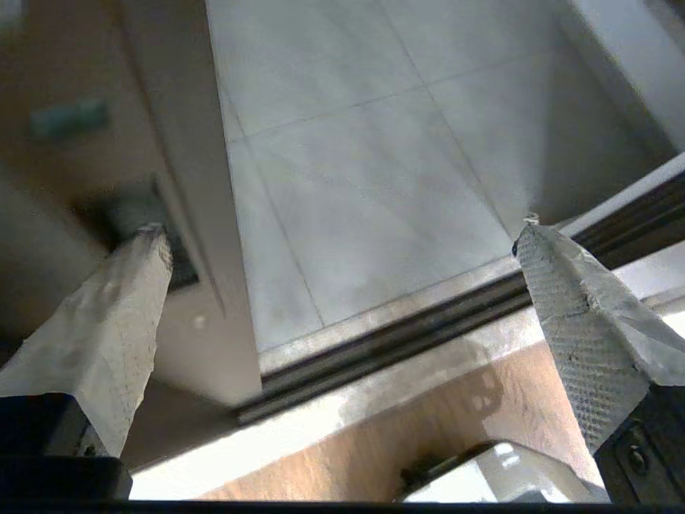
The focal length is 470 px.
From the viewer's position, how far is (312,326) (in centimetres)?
126.4

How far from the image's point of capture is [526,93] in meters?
1.63

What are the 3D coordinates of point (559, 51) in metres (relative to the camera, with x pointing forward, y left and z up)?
(1.703, -0.765, 0.731)

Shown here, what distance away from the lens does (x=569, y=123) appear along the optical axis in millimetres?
1615

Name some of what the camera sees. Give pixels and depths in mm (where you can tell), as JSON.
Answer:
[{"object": "floor track", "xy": [417, 331], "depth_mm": 1306}, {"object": "dark recessed slot handle", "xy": [173, 245]}]

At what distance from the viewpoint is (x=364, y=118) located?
1503 millimetres

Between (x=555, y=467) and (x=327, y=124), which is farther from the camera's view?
(x=327, y=124)

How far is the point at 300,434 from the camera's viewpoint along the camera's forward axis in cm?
116.1

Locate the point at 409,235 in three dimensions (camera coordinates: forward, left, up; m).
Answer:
(1.405, -0.197, 0.063)

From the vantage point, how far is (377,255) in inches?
53.77

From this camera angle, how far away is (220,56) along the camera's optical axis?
148.7 cm

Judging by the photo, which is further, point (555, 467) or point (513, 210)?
point (513, 210)

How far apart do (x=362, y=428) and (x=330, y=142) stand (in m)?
0.85

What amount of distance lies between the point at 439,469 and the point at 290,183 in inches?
33.96

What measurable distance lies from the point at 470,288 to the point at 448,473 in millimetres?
597

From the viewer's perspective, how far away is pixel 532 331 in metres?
1.33

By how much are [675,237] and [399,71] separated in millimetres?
958
